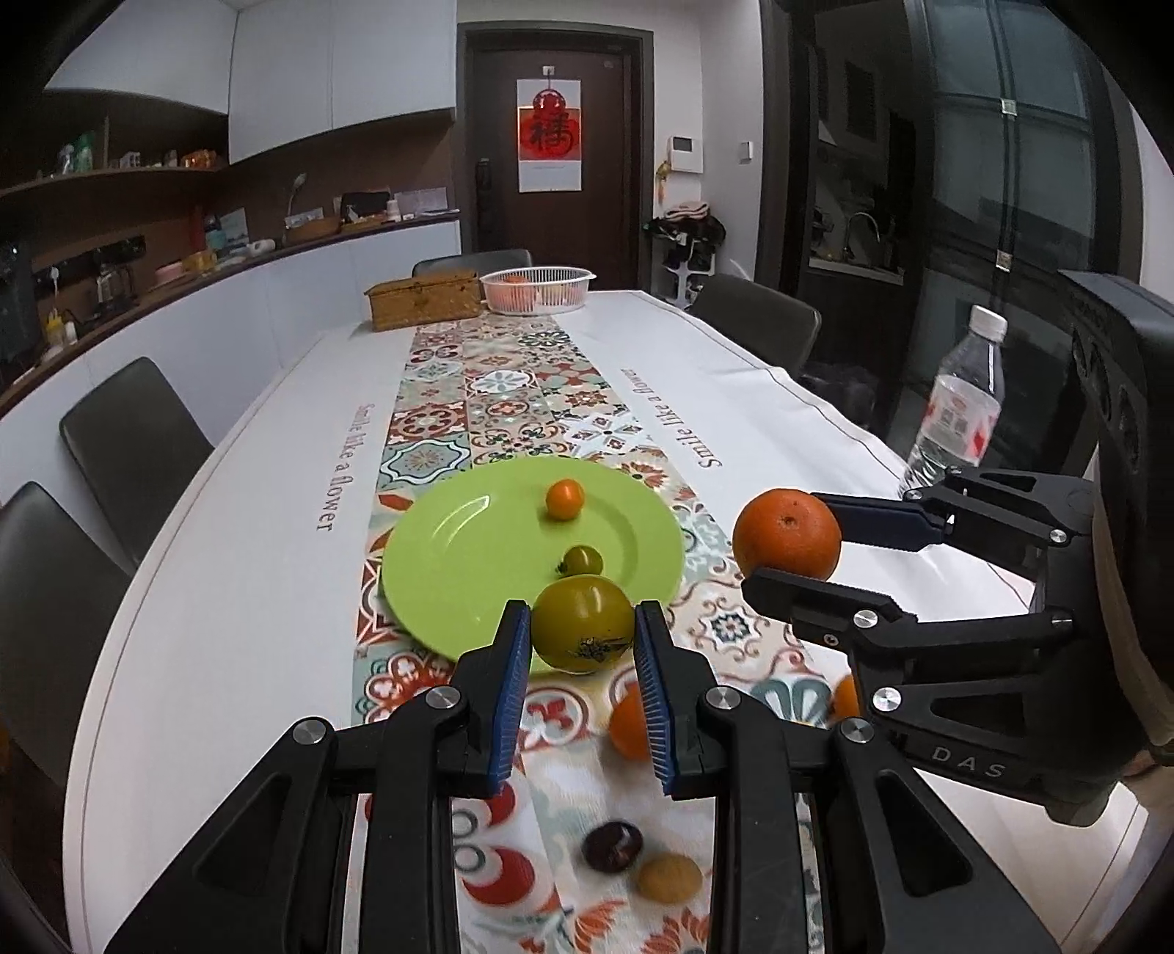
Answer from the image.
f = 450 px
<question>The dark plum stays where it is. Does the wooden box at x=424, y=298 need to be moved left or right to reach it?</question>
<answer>right</answer>
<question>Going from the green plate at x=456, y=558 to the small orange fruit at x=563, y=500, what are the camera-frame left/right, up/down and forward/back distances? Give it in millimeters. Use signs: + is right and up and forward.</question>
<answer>(80, 44, 23)</answer>
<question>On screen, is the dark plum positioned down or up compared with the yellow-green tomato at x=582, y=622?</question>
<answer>down</answer>
